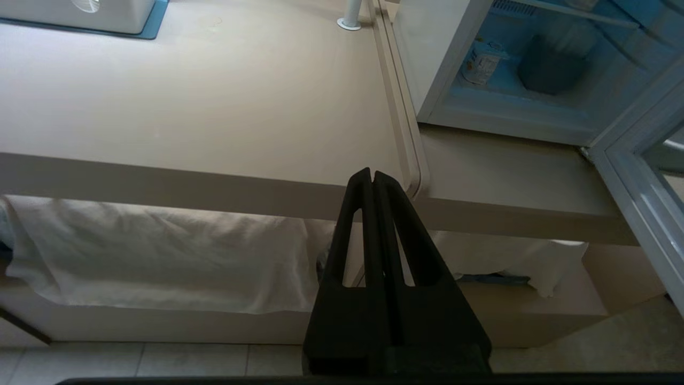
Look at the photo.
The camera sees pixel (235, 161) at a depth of 485 mm.
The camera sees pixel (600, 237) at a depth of 632 mm.
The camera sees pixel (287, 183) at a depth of 487 mm.
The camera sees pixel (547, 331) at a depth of 1171 mm.
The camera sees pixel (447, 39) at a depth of 496 mm.
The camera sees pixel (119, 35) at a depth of 612 mm.
